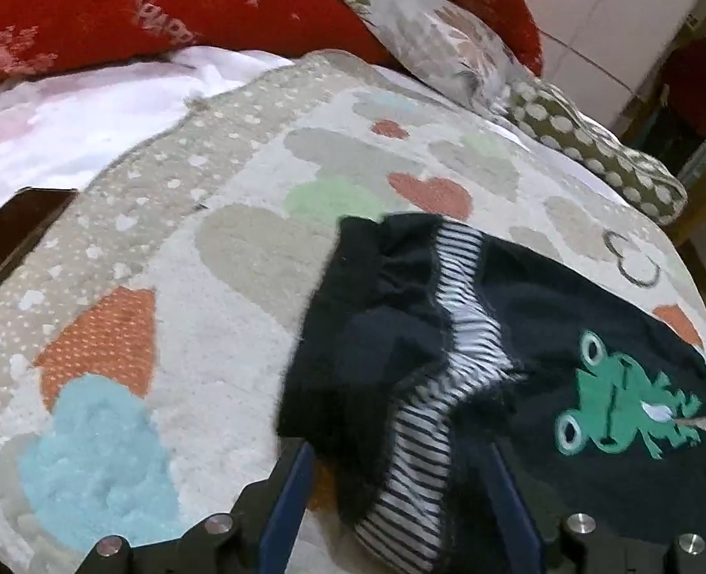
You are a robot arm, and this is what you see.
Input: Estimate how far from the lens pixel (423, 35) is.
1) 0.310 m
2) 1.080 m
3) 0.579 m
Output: 3) 0.579 m
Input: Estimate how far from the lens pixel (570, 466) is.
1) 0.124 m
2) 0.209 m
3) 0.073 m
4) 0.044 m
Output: 2) 0.209 m
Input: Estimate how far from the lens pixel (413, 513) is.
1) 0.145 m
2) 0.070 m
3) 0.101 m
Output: 1) 0.145 m
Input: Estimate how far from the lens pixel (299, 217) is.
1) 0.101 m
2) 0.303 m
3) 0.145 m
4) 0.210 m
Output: 2) 0.303 m
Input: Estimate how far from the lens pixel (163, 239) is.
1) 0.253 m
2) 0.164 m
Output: 1) 0.253 m
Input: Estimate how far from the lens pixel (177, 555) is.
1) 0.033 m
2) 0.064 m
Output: 2) 0.064 m
